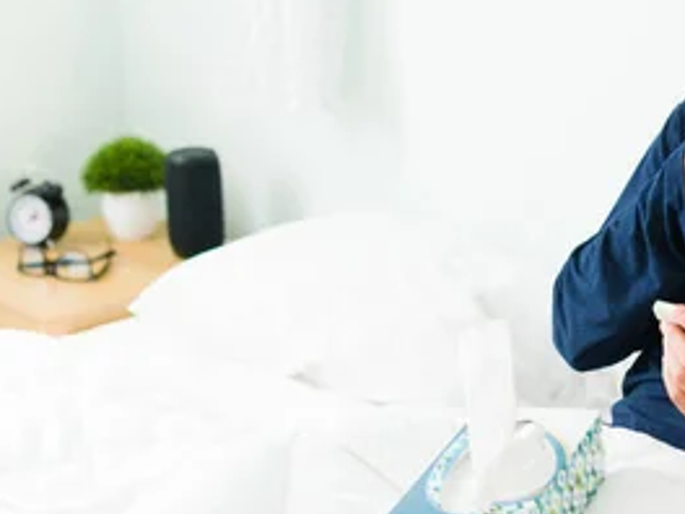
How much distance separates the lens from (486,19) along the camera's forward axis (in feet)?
6.84

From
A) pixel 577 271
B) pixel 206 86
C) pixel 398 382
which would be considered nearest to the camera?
pixel 577 271

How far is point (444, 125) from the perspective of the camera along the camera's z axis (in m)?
2.21

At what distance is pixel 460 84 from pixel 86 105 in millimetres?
1056

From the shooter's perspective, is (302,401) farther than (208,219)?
No

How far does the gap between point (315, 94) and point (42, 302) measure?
22.3 inches

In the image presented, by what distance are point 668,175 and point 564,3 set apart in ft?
1.84

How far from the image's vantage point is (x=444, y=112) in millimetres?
2205

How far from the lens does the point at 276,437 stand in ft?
4.84

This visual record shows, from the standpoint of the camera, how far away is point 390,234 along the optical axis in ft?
6.89

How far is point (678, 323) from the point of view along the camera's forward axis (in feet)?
4.24

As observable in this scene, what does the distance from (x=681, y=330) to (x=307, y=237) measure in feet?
3.06

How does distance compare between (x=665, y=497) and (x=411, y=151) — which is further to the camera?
(x=411, y=151)

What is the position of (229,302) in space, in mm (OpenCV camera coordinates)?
(-158, 63, 2081)

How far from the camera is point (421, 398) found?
186 centimetres

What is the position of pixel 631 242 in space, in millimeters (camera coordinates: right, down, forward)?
(304, -14, 1500)

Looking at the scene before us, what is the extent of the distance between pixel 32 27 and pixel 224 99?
434mm

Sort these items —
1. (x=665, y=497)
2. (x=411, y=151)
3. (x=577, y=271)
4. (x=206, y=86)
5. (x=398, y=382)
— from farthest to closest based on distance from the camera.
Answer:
(x=206, y=86), (x=411, y=151), (x=398, y=382), (x=577, y=271), (x=665, y=497)

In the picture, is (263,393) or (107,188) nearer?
(263,393)

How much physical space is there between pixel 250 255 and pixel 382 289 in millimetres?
271

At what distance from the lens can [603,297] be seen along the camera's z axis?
60.4 inches

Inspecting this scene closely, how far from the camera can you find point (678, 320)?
1.29 meters

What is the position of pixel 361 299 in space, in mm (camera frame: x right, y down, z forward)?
(27, 58, 1968)
